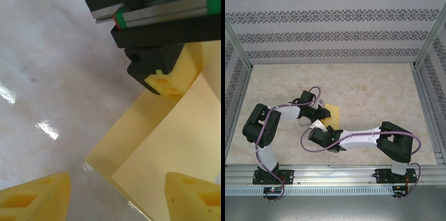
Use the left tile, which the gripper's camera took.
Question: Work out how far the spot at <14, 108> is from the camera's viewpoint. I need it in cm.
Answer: About 12.4 centimeters from the camera.

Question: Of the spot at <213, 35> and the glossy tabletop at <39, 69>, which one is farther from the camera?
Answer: It would be the glossy tabletop at <39, 69>.

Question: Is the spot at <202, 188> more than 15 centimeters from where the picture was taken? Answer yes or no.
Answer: no

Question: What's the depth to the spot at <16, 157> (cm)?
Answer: The spot at <16, 157> sits about 11.9 centimeters away.

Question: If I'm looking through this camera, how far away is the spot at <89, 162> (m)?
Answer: I'd say 0.130 meters.

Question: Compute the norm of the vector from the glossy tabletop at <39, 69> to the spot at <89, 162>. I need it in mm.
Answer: Somewhere around 77 millimeters.

